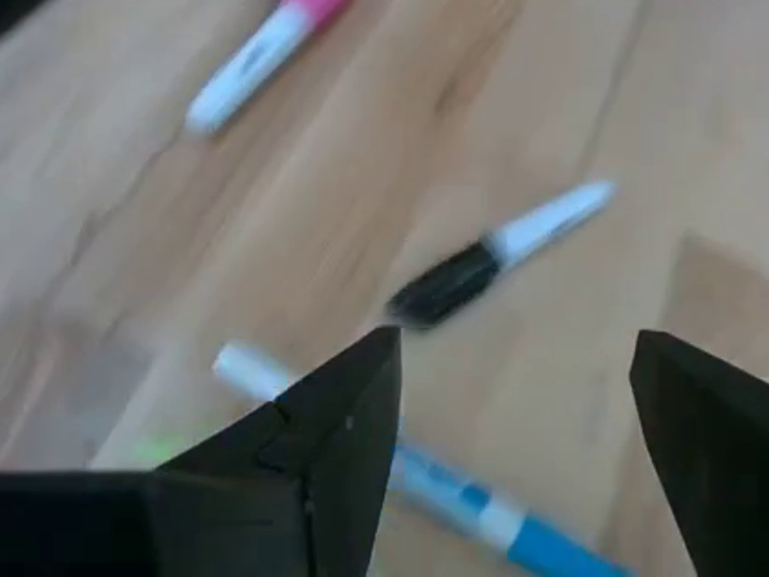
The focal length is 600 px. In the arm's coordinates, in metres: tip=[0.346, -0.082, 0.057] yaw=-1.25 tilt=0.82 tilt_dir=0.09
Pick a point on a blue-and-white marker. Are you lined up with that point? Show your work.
Blue-and-white marker: at (460, 500)
Going straight down, the gripper lands at: (447, 418)
Error right in the image ≈ 0.002 m
Error up in the image ≈ -0.022 m
Image right, in the arm's axes = (cos(yaw), sin(yaw)) = (cos(-1.25), sin(-1.25)) = (0.315, -0.949)
Image up, in the arm's axes = (-sin(yaw), cos(yaw)) = (0.949, 0.315)
Move = error right · image right + error up · image up = 0.002 · (0.315, -0.949) + (-0.022) · (0.949, 0.315) = (-0.020, -0.009) m
Goal = tip + move = (0.346, -0.082) + (-0.020, -0.009) = (0.326, -0.091) m
Length of the move = √((-0.020)² + (-0.009)²) = 0.022 m
Lined up (within 0.02 m)? 0.022 ≥ 0.02, so no
